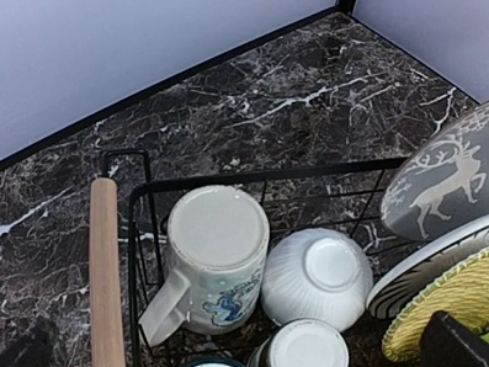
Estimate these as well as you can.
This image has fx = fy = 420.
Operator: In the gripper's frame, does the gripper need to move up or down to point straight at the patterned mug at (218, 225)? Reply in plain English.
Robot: To aim directly at the patterned mug at (218, 225), the end effector must shift, in its own frame, down.
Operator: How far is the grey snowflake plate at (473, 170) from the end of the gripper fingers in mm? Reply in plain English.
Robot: 325mm in a straight line.
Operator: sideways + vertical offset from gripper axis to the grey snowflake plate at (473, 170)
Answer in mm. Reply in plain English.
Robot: Move the gripper 212mm to the right and 90mm down.
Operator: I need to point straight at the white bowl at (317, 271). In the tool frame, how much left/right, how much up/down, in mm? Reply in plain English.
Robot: To center the white bowl at (317, 271) on the tool axis, the gripper moves 71mm to the right and 182mm down.
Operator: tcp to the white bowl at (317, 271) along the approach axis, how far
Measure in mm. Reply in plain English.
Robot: Estimated 213mm.
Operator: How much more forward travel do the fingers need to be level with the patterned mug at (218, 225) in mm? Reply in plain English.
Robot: Close to 182mm.
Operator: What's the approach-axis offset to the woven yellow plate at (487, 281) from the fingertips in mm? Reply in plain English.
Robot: Something like 191mm.
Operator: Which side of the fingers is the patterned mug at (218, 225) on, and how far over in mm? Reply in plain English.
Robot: 15mm to the left or so.
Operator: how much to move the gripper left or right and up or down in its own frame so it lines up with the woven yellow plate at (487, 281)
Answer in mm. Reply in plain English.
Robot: In gripper coordinates, pointing the fingers straight at the woven yellow plate at (487, 281) calls for a shift of 245mm to the right and 196mm down.
